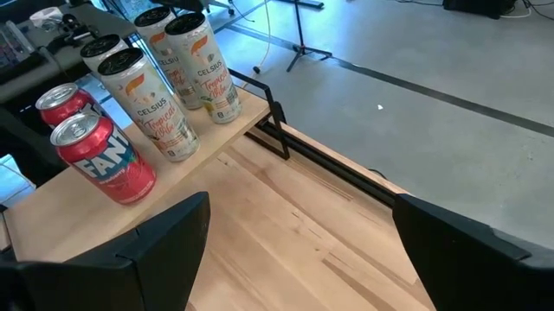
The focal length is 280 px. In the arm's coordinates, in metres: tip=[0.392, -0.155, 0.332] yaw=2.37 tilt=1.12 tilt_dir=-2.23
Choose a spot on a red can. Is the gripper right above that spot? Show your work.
Red can: pixel (66, 100)
Spot straight below the gripper: below the image
Gap right in the image ≈ -0.312 m
Gap up in the image ≈ 0.233 m
Image right, in the arm's axes = (cos(yaw), sin(yaw)) = (cos(2.37), sin(2.37)) = (-0.717, 0.697)
Image up, in the arm's axes = (-sin(yaw), cos(yaw)) = (-0.697, -0.717)
Move = gap right * image right + gap up * image up = -0.312 * (-0.717, 0.697) + 0.233 * (-0.697, -0.717) = (0.061, -0.385) m
New position = tip + move = (0.392, -0.155) + (0.061, -0.385) = (0.453, -0.540) m
Length of the move = sqrt(0.061^2 + (-0.385)^2) = 0.390 m
Lined up (within 0.02 m)? 0.390 >= 0.02, so no
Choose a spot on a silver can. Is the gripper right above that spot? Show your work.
Silver can: pixel (108, 44)
Spot straight below the gripper: below the image
Gap right in the image ≈ -0.247 m
Gap up in the image ≈ 0.286 m
Image right, in the arm's axes = (cos(yaw), sin(yaw)) = (cos(2.37), sin(2.37)) = (-0.717, 0.697)
Image up, in the arm's axes = (-sin(yaw), cos(yaw)) = (-0.697, -0.717)
Move = gap right * image right + gap up * image up = -0.247 * (-0.717, 0.697) + 0.286 * (-0.697, -0.717) = (-0.022, -0.377) m
New position = tip + move = (0.392, -0.155) + (-0.022, -0.377) = (0.370, -0.532) m
Length of the move = sqrt((-0.022)^2 + (-0.377)^2) = 0.378 m
Lined up (within 0.02 m)? 0.378 >= 0.02, so no
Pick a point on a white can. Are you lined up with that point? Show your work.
White can: pixel (132, 80)
Spot straight below the gripper: below the image
Gap right in the image ≈ -0.193 m
Gap up in the image ≈ 0.210 m
Image right, in the arm's axes = (cos(yaw), sin(yaw)) = (cos(2.37), sin(2.37)) = (-0.717, 0.697)
Image up, in the arm's axes = (-sin(yaw), cos(yaw)) = (-0.697, -0.717)
Move = gap right * image right + gap up * image up = -0.193 * (-0.717, 0.697) + 0.210 * (-0.697, -0.717) = (-0.008, -0.285) m
New position = tip + move = (0.392, -0.155) + (-0.008, -0.285) = (0.384, -0.440) m
Length of the move = sqrt((-0.008)^2 + (-0.285)^2) = 0.285 m
Lined up (within 0.02 m)? 0.285 >= 0.02, so no
